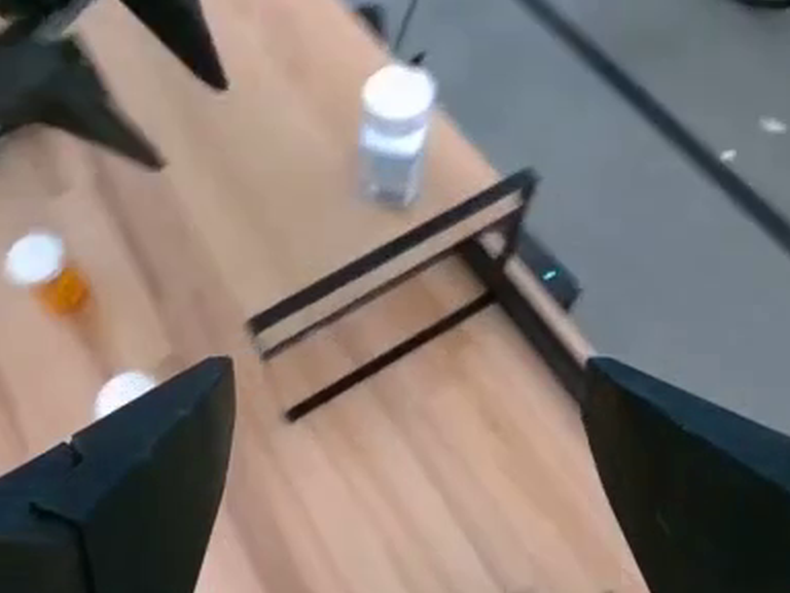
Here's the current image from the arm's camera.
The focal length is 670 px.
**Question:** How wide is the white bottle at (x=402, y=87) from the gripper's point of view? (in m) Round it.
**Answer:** 0.04 m

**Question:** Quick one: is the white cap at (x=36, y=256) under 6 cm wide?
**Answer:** Yes

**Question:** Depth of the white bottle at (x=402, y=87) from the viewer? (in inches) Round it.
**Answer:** 15 in

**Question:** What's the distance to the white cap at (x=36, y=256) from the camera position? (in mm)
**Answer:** 526 mm

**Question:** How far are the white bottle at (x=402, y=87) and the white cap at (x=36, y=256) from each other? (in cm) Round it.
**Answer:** 33 cm

